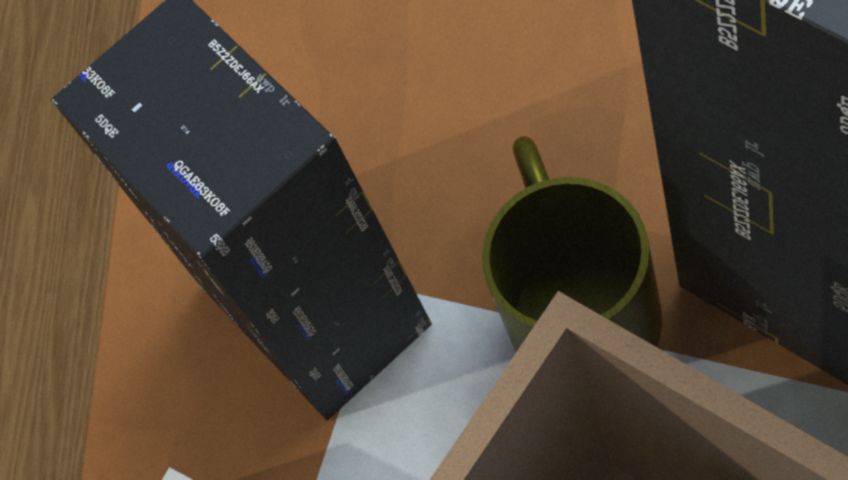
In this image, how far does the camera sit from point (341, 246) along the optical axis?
28.08 inches

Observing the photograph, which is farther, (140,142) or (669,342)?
(669,342)

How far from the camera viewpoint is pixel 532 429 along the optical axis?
0.656 metres

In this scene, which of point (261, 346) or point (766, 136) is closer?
point (766, 136)

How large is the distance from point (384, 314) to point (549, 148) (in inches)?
4.85

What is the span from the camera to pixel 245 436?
0.821 m

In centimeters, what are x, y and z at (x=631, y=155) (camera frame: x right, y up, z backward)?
(9.4, 3.8, -84.0)

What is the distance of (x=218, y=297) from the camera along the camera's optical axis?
776mm

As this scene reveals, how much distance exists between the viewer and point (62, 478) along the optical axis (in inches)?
72.34

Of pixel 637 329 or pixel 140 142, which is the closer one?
pixel 140 142

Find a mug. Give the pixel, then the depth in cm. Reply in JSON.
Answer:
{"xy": [569, 252], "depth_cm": 82.0}

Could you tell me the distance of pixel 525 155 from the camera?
0.774m

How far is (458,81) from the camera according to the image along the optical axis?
871 mm

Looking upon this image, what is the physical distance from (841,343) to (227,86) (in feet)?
0.868

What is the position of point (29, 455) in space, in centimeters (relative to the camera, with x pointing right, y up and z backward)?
(-39.3, -21.5, -185.4)

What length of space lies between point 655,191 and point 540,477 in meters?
0.184

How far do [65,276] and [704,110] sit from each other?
4.535ft

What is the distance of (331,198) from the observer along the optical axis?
26.85 inches
